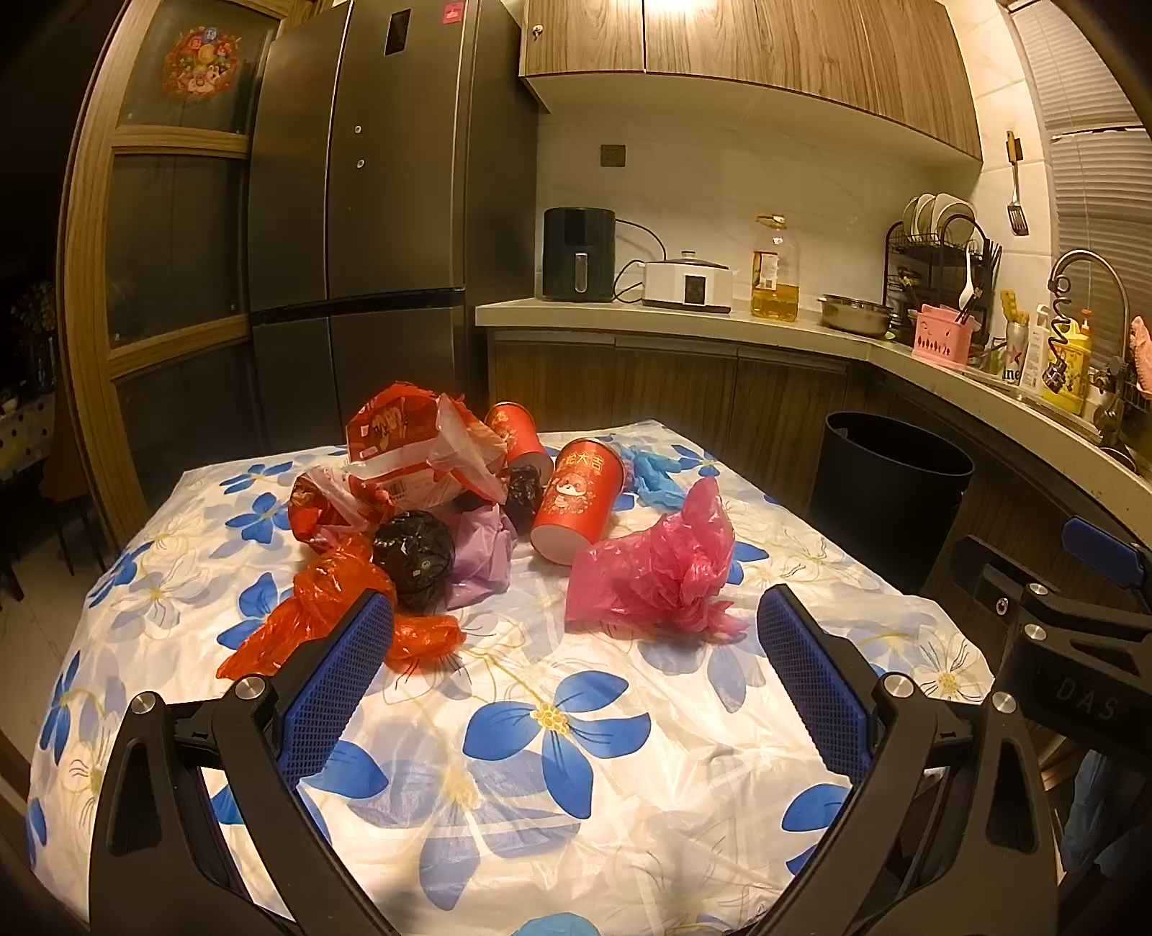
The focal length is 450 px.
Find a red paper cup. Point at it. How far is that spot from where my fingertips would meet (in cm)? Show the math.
Where the fingertips would meet: pixel (572, 587), depth ≈ 13.1 cm
Red paper cup: pixel (580, 501), depth ≈ 32.9 cm
Ahead = object depth - fingertip depth = 32.9 - 13.1 = 19.8 cm
Right of the fingertips ≈ 0.6 cm
Down from the fingertips ≈ -1.3 cm
Distance = √(ahead² + right² + down²) = √(19.8² + 0.6² + (-1.3)²) = 19.9 cm
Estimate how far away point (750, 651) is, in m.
0.272
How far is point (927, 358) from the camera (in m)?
0.807
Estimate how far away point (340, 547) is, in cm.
29.6
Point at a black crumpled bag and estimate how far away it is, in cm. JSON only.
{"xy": [415, 551], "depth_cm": 26.7}
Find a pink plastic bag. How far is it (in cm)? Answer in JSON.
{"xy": [659, 562], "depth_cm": 26.9}
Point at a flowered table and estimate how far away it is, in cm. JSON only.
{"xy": [548, 728], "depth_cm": 21.3}
